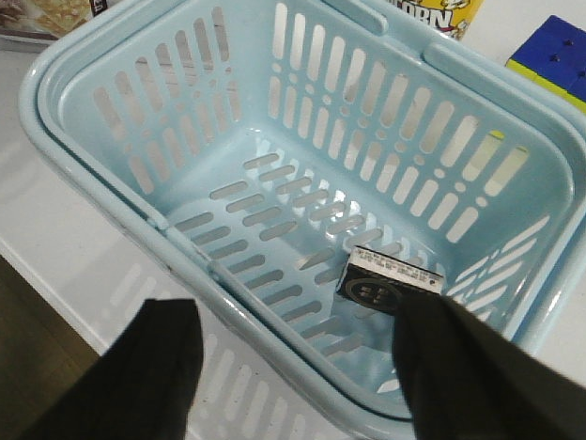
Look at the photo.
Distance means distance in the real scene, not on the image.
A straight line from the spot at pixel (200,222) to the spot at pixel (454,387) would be 36.8 cm long.
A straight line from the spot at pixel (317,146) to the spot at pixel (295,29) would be 11.8 cm long.
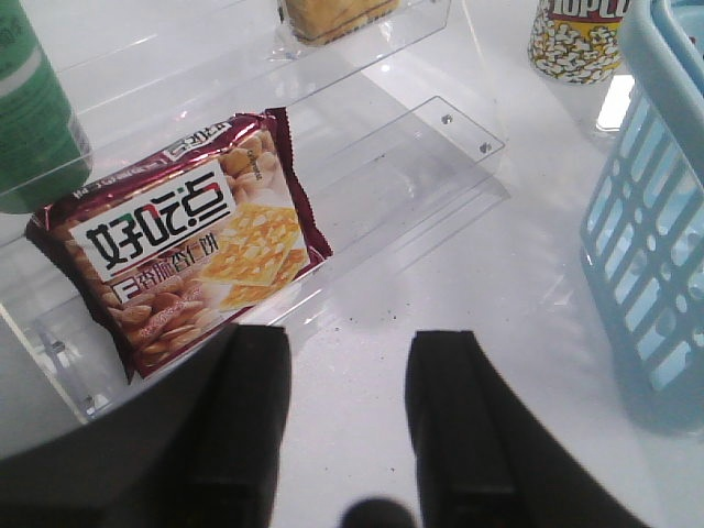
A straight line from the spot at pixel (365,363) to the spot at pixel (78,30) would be 47.2 cm long.
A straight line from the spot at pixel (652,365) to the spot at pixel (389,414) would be 15.5 cm long.
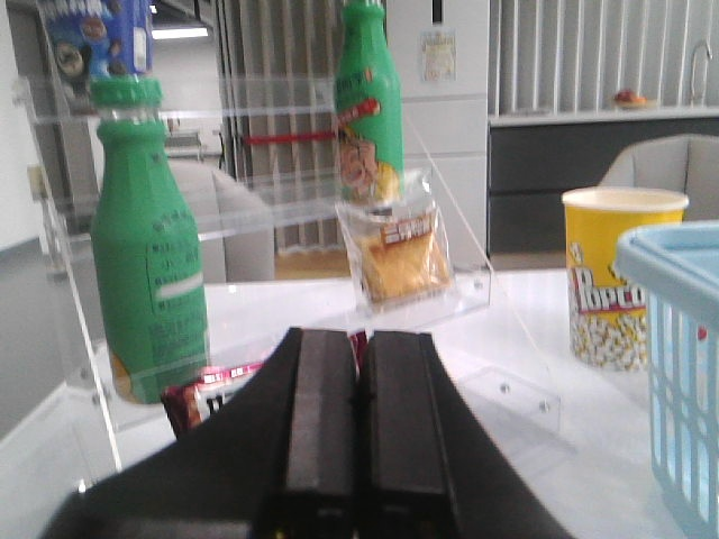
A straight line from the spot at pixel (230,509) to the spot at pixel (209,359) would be 31.9 cm long.
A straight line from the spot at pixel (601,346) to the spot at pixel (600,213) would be 14.5 cm long.
